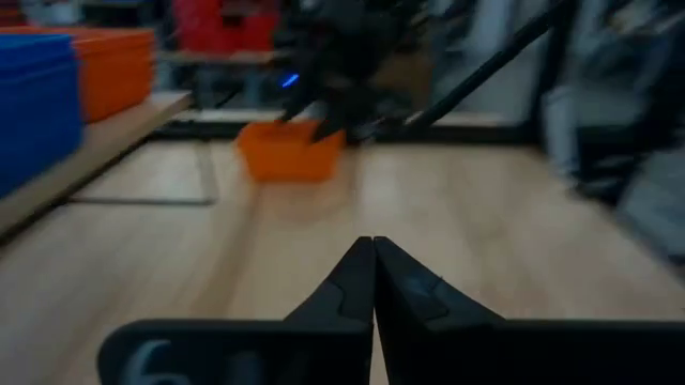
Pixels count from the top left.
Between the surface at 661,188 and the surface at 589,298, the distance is 0.471 m.
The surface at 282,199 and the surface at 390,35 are 0.239 m apart.
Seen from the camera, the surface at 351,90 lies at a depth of 0.367 m.
